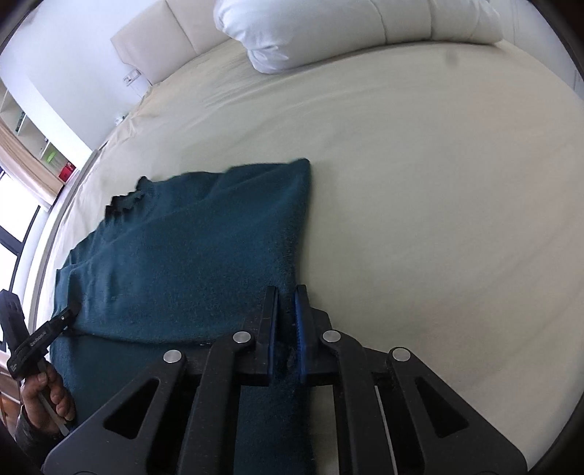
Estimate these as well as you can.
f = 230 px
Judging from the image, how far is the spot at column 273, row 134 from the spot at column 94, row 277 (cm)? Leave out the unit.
31.0

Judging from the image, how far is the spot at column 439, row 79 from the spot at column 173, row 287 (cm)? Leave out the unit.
39.3

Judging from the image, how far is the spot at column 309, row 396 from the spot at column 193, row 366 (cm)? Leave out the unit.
8.0

